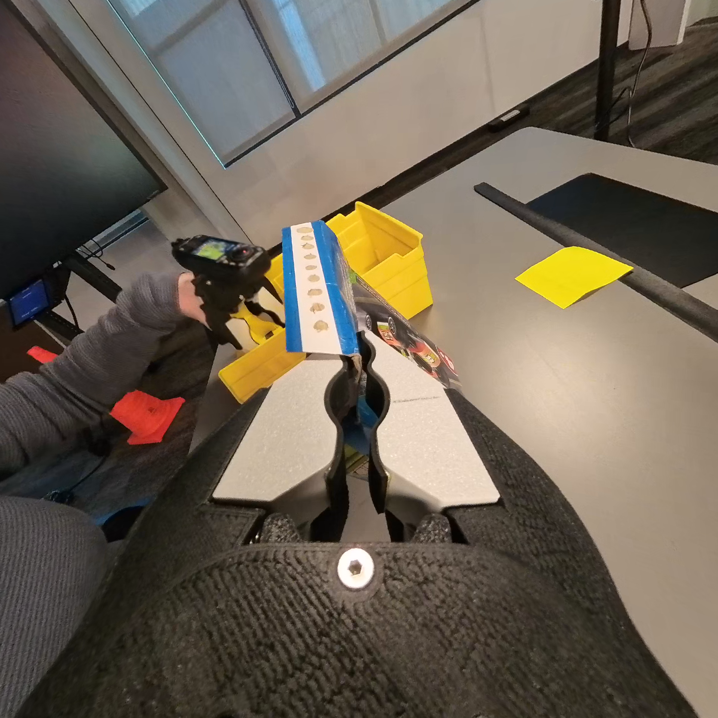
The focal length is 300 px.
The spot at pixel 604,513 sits 0.20 metres from the camera.
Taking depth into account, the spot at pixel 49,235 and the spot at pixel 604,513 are 1.86 metres apart.
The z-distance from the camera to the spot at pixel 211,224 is 2.47 metres.
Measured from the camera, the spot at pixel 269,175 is 2.48 metres away.
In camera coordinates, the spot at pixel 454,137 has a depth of 2.52 metres.
